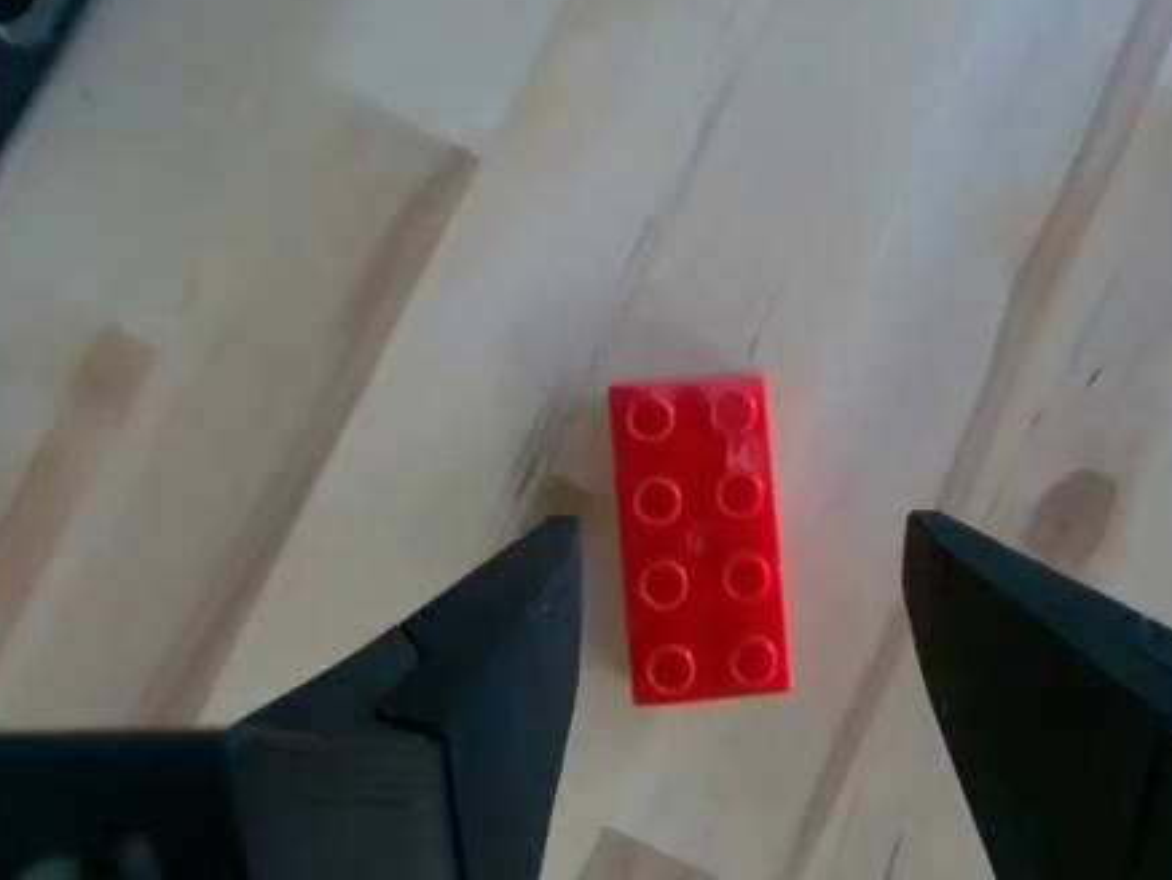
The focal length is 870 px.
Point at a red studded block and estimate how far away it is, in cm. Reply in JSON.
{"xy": [693, 435], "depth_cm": 17.6}
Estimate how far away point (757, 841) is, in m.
0.191
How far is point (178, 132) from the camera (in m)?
0.197
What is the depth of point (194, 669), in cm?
18.7
